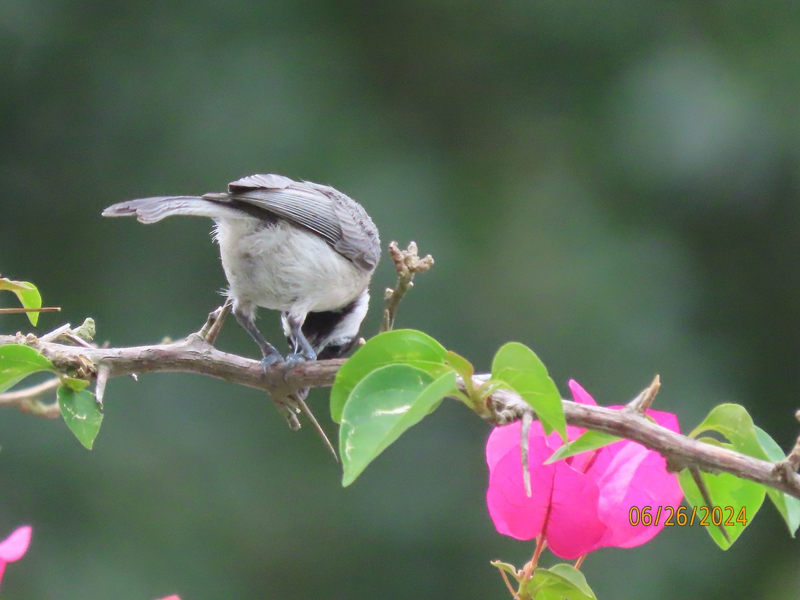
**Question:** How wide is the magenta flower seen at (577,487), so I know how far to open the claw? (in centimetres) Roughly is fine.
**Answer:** 6 centimetres

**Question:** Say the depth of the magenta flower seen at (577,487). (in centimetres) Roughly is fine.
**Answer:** 45 centimetres

